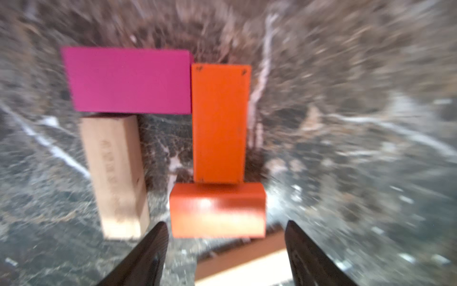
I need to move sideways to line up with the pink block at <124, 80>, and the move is 4.9 cm left.
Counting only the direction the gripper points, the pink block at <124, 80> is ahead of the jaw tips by 2.1 cm.
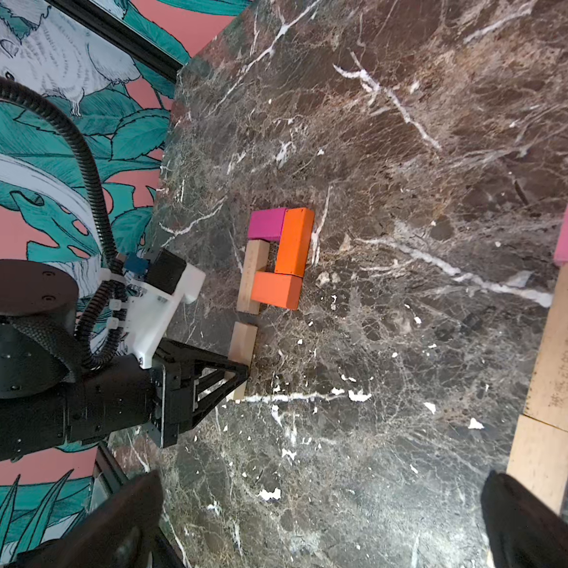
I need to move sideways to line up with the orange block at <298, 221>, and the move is 2.1 cm left.
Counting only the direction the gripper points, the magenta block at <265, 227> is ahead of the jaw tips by 28.3 cm.
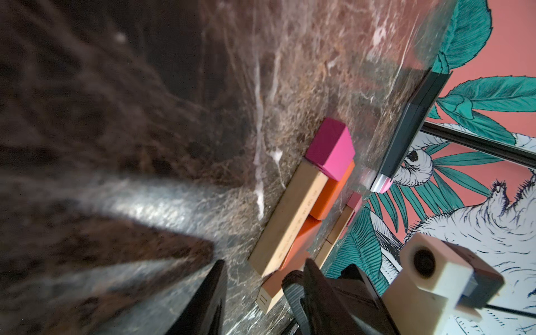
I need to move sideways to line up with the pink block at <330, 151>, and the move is 4.1 cm right.
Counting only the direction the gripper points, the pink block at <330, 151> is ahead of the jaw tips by 4.4 cm.
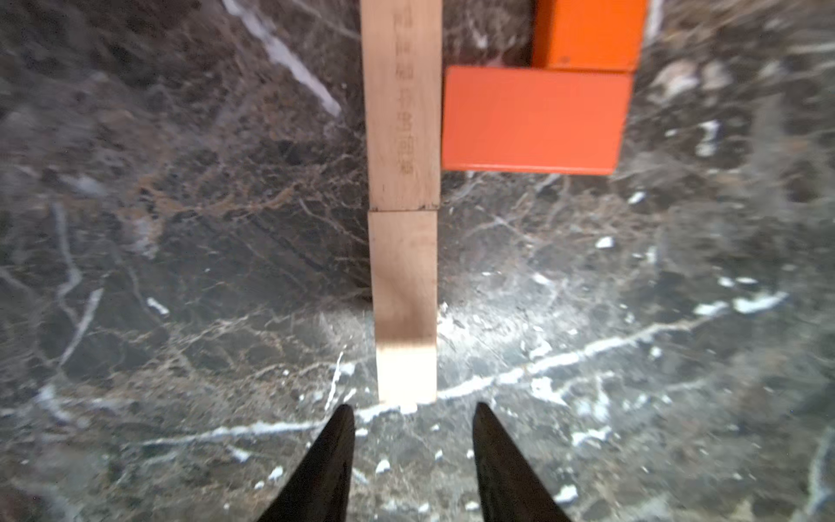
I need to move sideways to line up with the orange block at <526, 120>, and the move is 3.8 cm right.
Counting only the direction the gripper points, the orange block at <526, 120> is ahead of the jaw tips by 4.2 cm.
